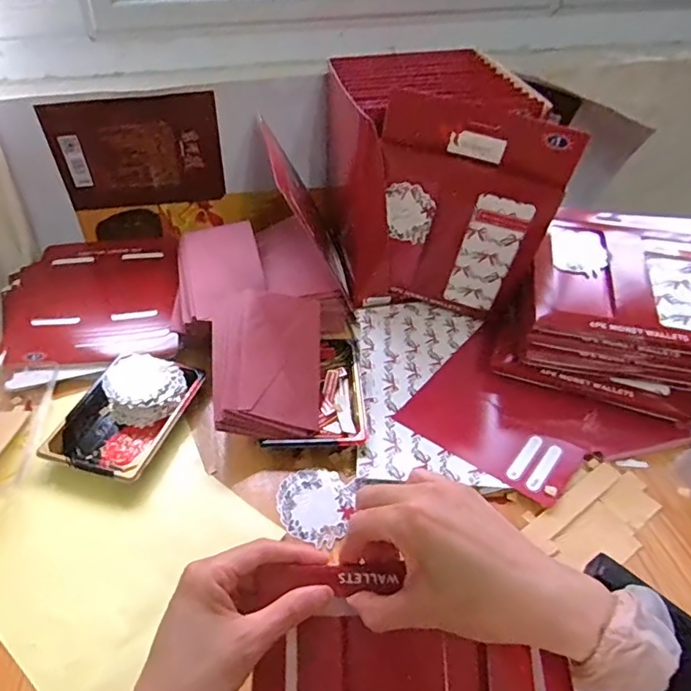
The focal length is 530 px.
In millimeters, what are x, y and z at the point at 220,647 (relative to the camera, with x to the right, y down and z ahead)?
(-73, 174, 285)

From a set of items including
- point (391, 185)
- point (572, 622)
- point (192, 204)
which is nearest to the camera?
point (572, 622)

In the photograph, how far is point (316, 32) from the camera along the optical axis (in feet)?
2.55

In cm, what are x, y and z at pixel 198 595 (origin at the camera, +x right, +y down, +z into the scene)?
(-8.8, 15.0, 29.7)

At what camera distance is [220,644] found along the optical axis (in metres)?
0.29

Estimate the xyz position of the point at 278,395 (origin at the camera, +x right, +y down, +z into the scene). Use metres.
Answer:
(-0.072, 0.053, 0.539)

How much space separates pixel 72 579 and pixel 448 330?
0.49 metres

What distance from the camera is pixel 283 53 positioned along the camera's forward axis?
0.79m

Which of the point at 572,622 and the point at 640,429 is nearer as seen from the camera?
the point at 572,622

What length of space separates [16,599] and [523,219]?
23.45 inches

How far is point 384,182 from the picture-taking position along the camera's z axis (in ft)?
1.98

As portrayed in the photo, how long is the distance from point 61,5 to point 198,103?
212 mm

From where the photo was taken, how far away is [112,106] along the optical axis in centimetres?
71.5

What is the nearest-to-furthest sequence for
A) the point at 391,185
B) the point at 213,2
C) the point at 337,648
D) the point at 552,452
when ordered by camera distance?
the point at 337,648
the point at 552,452
the point at 391,185
the point at 213,2

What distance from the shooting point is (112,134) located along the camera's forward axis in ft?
2.43

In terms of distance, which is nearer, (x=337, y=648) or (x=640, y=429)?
(x=337, y=648)

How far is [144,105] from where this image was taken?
72.5 centimetres

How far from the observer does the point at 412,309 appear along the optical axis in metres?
0.71

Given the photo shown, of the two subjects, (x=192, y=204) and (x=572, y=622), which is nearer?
(x=572, y=622)

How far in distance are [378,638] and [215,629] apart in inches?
4.07

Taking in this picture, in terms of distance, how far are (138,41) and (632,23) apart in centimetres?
77.3

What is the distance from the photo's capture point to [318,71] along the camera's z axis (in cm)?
74.0

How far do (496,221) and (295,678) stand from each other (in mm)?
480
